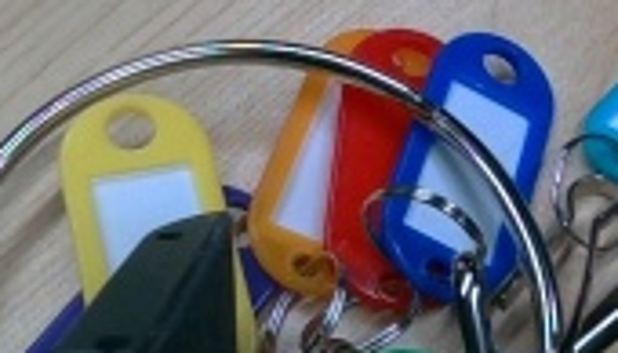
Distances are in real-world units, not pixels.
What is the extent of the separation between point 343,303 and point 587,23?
0.068 metres

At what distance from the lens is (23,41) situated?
0.145 meters

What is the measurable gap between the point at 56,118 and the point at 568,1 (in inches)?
3.58

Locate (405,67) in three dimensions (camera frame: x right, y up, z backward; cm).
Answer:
(1.6, 1.7, -12.7)

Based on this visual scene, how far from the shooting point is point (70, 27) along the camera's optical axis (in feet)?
0.480

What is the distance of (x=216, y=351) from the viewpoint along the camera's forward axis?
8.4cm

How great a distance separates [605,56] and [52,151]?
0.094 metres

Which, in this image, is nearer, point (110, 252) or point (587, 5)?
point (110, 252)

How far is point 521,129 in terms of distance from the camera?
12.2 cm

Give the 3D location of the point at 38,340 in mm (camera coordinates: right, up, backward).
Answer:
(-39, -24, -115)

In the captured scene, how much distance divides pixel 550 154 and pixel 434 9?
0.035 metres

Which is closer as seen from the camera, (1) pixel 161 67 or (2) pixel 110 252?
(2) pixel 110 252

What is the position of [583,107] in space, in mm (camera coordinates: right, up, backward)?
(46, 11, -130)

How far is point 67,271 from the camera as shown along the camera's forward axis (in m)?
0.121

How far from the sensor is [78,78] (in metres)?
0.140

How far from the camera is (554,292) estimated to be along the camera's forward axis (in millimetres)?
104

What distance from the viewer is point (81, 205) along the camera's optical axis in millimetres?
117

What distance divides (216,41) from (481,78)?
4.8cm

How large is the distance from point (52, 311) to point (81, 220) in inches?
0.59

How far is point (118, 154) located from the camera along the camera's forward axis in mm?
121

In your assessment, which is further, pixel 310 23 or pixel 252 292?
pixel 310 23
